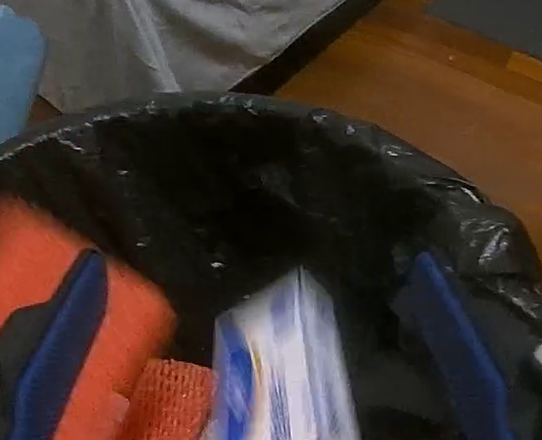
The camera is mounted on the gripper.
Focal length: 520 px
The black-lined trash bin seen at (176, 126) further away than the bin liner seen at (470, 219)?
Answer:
Yep
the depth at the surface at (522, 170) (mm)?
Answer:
From where the picture was taken, the surface at (522, 170) is about 915 millimeters away.
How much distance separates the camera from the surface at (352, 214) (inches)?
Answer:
The camera sees the surface at (352, 214) at a depth of 10.9 inches.
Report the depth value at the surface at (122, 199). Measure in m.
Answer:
The camera is separated from the surface at (122, 199) by 0.318 meters.
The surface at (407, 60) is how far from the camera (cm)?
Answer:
The surface at (407, 60) sits 113.9 centimeters from the camera.
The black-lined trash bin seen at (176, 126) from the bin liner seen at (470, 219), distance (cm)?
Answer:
Going straight from the black-lined trash bin seen at (176, 126) to the bin liner seen at (470, 219) covers 17.5 centimeters.
